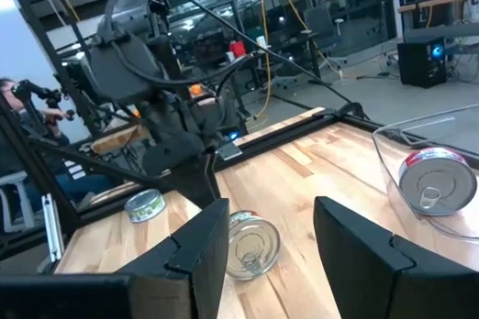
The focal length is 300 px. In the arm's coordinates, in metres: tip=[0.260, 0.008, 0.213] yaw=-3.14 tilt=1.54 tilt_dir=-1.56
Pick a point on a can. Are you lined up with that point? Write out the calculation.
Can: pixel (250, 242)
Spot straight below the gripper: below the image
Error right in the image: about -0.071 m
Error up in the image: about 0.225 m
Image right, in the arm's axes = (cos(yaw), sin(yaw)) = (cos(-3.14), sin(-3.14)) = (-1.000, -0.002)
Image up, in the arm's axes = (-sin(yaw), cos(yaw)) = (0.002, -1.000)
Move = error right * image right + error up * image up = -0.071 * (-1.000, -0.002) + 0.225 * (0.002, -1.000) = (0.071, -0.225) m
Goal = tip + move = (0.260, 0.008) + (0.071, -0.225) = (0.331, -0.217) m
Distance to move = sqrt(0.071^2 + (-0.225)^2) = 0.236 m
Lined up (within 0.02 m)? 0.236 >= 0.02, so no
